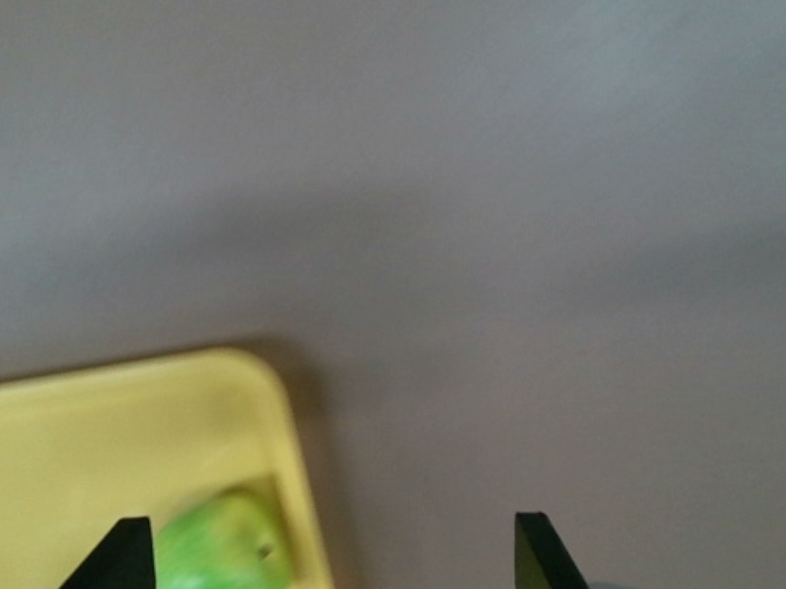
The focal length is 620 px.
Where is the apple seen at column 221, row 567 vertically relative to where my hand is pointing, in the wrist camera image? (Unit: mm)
107 mm down

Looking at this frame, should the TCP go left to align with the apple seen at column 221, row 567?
Yes

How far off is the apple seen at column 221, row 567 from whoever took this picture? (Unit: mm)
Around 339 mm

